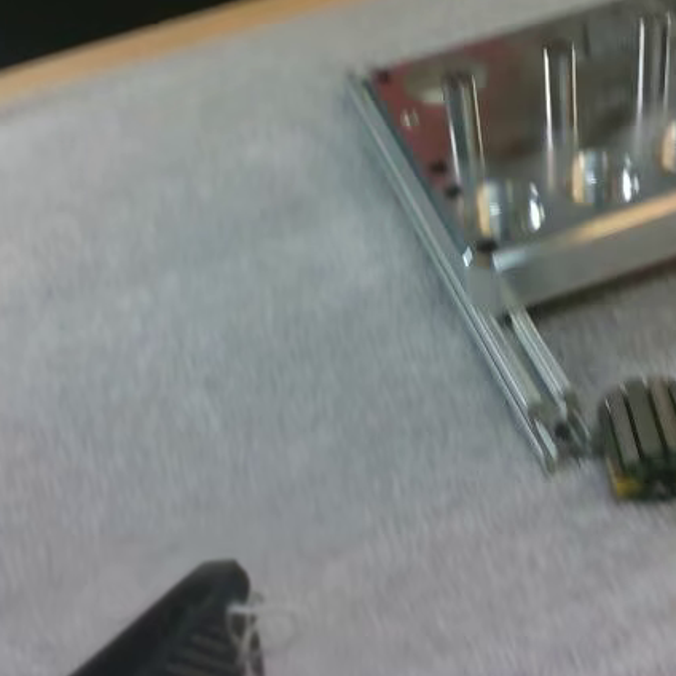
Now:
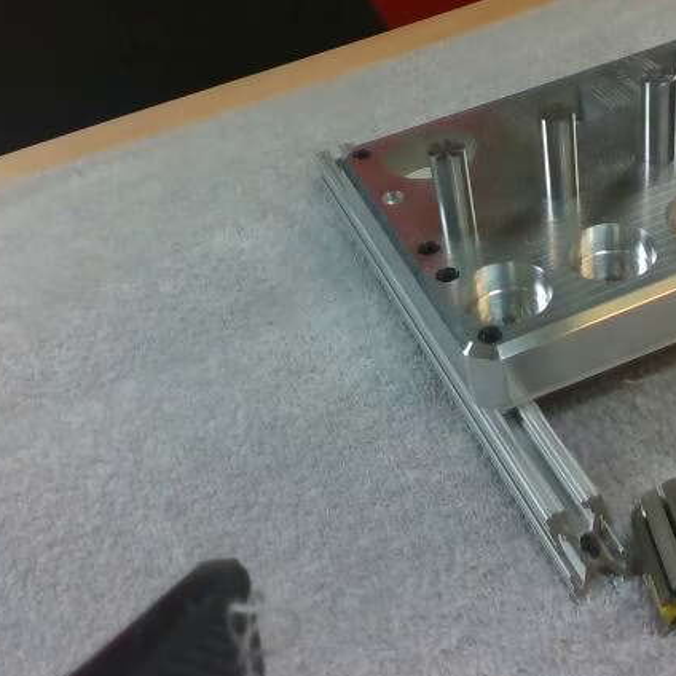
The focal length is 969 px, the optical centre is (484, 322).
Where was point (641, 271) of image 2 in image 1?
[626, 198]
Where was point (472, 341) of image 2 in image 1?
[472, 253]
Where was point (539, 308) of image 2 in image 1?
[533, 227]
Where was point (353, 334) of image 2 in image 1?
[369, 241]
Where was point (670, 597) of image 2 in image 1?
[622, 472]
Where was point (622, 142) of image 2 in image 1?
[620, 77]
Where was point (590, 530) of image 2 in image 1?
[564, 418]
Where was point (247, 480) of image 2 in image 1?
[274, 363]
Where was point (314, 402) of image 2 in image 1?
[334, 300]
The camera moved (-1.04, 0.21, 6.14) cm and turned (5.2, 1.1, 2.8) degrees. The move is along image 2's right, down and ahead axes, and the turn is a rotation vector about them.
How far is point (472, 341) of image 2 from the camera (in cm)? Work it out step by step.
Match in image 1: (472, 253)
Lens distortion: small
Without the rotation = (472, 253) rotated by (-5.2, -1.1, -2.8) degrees = (452, 342)
Shift in x = 452 - 472 = -20 px
Pixels from centre = 452 - 484 = -32 px
Depth = (focal length · move right - pixels from centre · move ahead) / shift = (969 · (-1.04) - (-32) · 6.14) / (-20) = (-1007.76 - (-196.48)) / (-20) = -811.28 / (-20) = 40.6 cm
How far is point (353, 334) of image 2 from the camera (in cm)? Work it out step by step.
Match in image 1: (369, 241)
Lens distortion: small
Without the rotation = (369, 241) rotated by (-5.2, -1.1, -2.8) degrees = (349, 335)
Shift in x = 349 - 353 = -4 px, too small to triangulate
Depth ≈ 49.3 cm
